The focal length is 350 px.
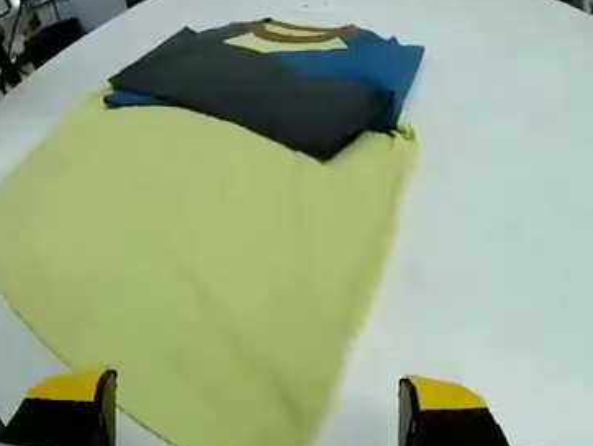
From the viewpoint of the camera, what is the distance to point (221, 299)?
17.5 centimetres

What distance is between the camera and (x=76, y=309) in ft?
0.571

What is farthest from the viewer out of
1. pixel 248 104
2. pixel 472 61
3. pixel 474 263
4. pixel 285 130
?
pixel 472 61

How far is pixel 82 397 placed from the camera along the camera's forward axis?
0.074 m

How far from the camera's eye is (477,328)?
15.3 cm

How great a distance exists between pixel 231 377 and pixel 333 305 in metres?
0.061

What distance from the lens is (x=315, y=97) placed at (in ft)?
0.904

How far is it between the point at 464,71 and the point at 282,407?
1.138ft

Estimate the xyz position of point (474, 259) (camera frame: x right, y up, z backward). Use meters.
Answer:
(0.102, -0.021, -0.178)

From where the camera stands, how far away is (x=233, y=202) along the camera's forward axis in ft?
0.712

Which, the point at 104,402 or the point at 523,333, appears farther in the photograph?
the point at 523,333

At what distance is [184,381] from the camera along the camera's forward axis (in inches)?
5.84

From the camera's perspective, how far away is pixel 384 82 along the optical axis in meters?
0.286

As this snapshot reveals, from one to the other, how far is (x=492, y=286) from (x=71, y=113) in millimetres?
437

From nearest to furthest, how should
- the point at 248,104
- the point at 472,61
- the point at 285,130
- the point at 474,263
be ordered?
1. the point at 474,263
2. the point at 285,130
3. the point at 248,104
4. the point at 472,61

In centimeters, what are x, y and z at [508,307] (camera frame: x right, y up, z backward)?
(11.6, -4.5, -15.8)

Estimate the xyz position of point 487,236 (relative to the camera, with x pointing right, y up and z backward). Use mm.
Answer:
(116, -8, -187)

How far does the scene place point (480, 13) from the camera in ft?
1.445

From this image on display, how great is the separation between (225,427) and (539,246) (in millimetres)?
204

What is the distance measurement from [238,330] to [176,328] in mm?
34

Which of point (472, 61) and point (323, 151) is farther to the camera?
point (472, 61)

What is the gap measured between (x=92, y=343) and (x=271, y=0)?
0.571m

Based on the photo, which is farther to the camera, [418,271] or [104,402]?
[418,271]
